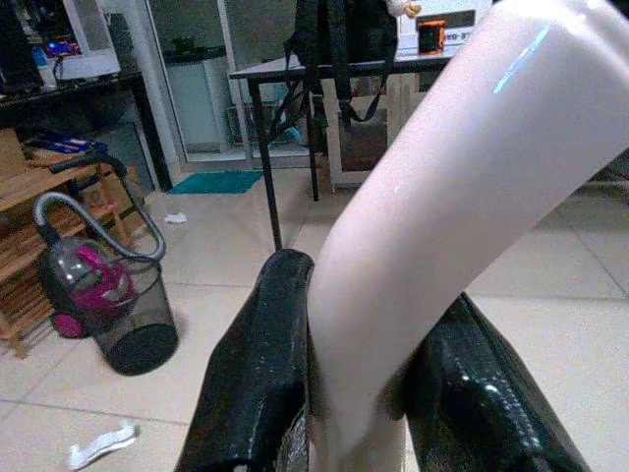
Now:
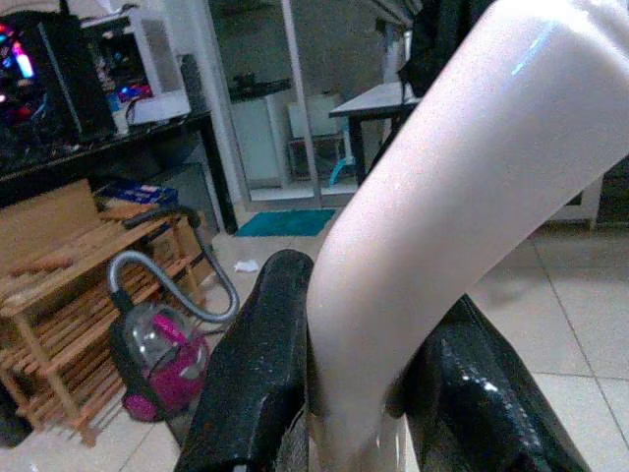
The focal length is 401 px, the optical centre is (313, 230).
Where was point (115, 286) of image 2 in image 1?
[41, 220]
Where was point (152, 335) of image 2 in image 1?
[79, 266]
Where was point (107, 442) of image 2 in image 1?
[38, 355]
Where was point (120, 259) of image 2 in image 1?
[46, 197]
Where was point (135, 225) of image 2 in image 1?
[61, 170]
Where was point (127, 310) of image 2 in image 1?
[53, 242]
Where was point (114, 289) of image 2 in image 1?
[40, 222]
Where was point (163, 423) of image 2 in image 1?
[89, 338]
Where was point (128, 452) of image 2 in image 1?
[56, 362]
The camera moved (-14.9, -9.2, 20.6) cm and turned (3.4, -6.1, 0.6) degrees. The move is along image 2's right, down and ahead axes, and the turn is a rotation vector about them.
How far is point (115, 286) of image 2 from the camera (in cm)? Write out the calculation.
Match in image 1: (41, 220)
Lens distortion: small
With the camera's turn undone = (41, 220) rotated by (-3.4, 6.1, -0.6) degrees = (99, 246)
Shift in y = 246 - 286 = -40 px
Pixels from centre = 246 - 230 = 16 px
Depth = (focal length * move down - pixels from centre * move ahead) / shift = (401 * (-9.2) - 16 * 20.6) / (-40) = (-3689.2 - 329.6) / (-40) = -4018.8 / (-40) = 100.5 cm
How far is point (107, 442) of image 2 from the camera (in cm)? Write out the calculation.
Match in image 1: (38, 355)
Lens distortion: small
With the camera's turn undone = (38, 355) rotated by (-3.4, 6.1, -0.6) degrees = (93, 375)
Shift in y = 375 - 442 = -67 px
Pixels from centre = 375 - 230 = 145 px
Depth = (focal length * move down - pixels from centre * move ahead) / shift = (401 * (-9.2) - 145 * 20.6) / (-67) = (-3689.2 - 2987) / (-67) = -6676.2 / (-67) = 99.6 cm
